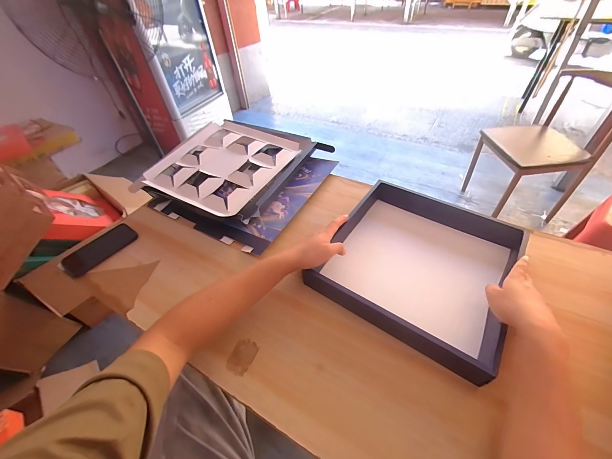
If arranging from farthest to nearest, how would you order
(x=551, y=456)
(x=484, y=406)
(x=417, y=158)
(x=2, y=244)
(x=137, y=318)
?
(x=417, y=158) → (x=2, y=244) → (x=137, y=318) → (x=484, y=406) → (x=551, y=456)

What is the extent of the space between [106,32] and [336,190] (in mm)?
1331

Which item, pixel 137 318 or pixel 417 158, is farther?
pixel 417 158

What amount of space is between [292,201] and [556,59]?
88.14 inches

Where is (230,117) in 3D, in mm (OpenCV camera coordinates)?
(-680, -1005, 2479)

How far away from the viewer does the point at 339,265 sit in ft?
2.464

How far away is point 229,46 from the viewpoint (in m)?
2.201

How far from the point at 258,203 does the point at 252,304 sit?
268 mm

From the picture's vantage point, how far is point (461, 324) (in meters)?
0.663

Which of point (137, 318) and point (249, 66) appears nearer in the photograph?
point (137, 318)

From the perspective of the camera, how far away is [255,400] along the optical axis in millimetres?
436

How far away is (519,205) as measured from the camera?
1.857 m

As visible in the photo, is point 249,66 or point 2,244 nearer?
point 2,244

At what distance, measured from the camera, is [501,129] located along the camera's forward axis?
5.838 ft

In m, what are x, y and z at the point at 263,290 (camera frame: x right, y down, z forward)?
(-0.079, 0.113, 0.508)

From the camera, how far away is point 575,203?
178.7cm

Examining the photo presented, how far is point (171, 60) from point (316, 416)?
199.4cm

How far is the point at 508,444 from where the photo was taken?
0.339 m

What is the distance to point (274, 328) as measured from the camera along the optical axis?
510mm

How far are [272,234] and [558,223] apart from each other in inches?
76.94

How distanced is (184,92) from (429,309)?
6.583 feet

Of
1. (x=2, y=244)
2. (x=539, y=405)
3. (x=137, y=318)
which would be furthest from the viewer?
(x=2, y=244)

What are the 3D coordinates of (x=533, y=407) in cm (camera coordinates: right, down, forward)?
(28.3, 22.1, 34.2)
